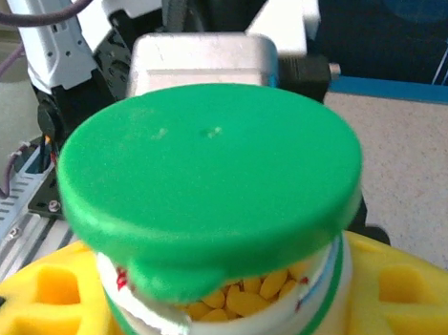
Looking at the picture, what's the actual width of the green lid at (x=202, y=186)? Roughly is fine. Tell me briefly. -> 4 cm wide.
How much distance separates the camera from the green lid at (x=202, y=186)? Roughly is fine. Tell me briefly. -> 5 cm.
